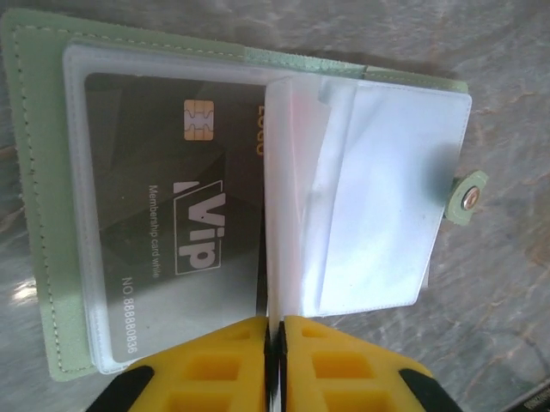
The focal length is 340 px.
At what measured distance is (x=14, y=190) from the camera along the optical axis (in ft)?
0.291

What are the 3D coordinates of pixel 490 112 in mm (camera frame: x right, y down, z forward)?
(106, -46, 162)

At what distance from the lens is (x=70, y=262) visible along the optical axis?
0.096 metres

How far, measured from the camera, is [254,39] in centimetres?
10.2

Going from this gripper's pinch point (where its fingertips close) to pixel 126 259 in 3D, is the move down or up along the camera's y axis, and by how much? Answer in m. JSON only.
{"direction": "up", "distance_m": 0.020}

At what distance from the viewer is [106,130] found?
8.2cm

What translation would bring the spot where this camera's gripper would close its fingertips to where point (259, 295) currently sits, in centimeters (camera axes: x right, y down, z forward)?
(-0.5, -0.4, 2.2)

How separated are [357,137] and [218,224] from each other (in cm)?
5.5

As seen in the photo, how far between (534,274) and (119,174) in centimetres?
28.7

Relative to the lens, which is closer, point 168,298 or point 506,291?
point 168,298

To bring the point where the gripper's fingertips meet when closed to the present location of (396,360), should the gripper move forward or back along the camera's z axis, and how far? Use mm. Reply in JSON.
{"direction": "back", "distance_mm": 28}

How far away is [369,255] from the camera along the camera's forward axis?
135mm

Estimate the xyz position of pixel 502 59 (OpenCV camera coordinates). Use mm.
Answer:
(106, -68, 153)

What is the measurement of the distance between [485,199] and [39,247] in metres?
0.206

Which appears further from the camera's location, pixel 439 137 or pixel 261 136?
pixel 439 137

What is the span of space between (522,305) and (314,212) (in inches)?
9.23

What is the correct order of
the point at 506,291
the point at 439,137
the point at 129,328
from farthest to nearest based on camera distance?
the point at 506,291 > the point at 439,137 > the point at 129,328

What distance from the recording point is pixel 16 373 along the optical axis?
106 millimetres

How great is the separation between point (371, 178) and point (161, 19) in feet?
0.274

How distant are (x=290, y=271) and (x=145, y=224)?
0.153 feet

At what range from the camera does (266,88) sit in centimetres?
9.6

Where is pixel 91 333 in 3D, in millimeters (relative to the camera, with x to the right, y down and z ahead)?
(-54, 39, 102)

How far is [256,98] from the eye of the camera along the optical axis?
95mm

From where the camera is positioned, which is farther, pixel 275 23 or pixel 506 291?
pixel 506 291

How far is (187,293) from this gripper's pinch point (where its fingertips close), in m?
0.030

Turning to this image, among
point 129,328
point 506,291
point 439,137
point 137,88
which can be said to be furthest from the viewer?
point 506,291

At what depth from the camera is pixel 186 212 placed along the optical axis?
0.096m
